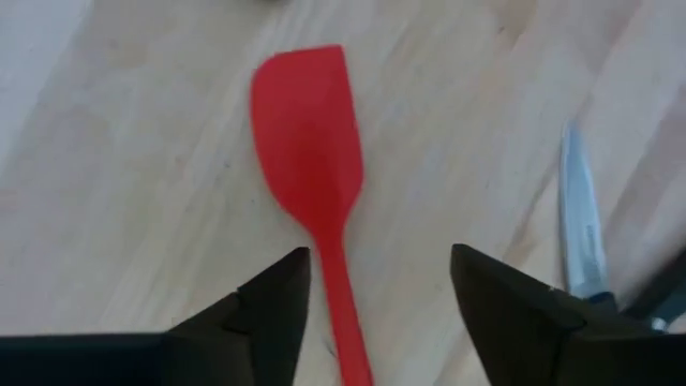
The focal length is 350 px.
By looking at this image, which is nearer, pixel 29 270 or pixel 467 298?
pixel 467 298

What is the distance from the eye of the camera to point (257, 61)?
125 mm

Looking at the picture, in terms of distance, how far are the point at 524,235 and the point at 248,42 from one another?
0.145 meters

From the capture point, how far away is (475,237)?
156 millimetres

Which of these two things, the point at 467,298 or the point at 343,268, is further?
the point at 343,268

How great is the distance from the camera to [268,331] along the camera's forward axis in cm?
6.8

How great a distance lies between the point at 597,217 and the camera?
166 millimetres

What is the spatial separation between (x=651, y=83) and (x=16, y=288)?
0.281m

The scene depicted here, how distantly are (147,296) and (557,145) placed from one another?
0.185 m

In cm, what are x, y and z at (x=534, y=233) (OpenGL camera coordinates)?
(9.0, -1.7, -16.4)

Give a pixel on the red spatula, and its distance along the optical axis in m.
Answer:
(309, 161), 0.131 m

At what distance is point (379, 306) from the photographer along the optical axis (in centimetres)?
14.9

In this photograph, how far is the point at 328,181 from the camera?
0.437ft

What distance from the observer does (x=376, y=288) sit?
147 millimetres

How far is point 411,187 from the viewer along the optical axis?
146mm

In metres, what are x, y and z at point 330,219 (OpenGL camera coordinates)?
(-0.006, -0.009, -0.136)

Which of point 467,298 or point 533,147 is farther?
point 533,147
